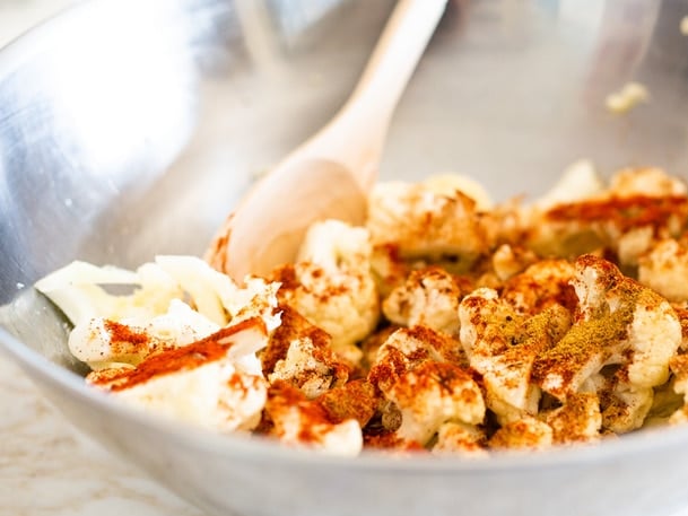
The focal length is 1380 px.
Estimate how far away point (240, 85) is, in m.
0.532
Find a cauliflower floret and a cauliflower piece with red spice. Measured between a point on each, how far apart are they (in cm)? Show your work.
Cauliflower floret: pixel (160, 296), depth ≈ 44.7 cm
Cauliflower piece with red spice: pixel (198, 381), depth ≈ 35.7 cm
Offset in the image plane ≈ 3.5 cm
Depth offset = 44.7 − 35.7 = 9.0 cm
Distance = √(offset in the image plane² + depth offset²) = √(3.5² + 9.0²) = 9.7 cm
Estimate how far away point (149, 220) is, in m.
0.495
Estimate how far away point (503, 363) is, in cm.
39.6
